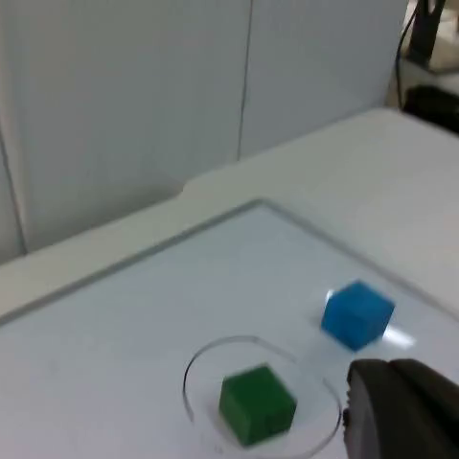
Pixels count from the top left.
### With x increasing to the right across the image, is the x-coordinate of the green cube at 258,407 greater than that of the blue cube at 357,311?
no

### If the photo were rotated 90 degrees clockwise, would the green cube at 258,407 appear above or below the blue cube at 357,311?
above

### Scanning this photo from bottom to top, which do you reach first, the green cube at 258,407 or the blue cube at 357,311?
the green cube

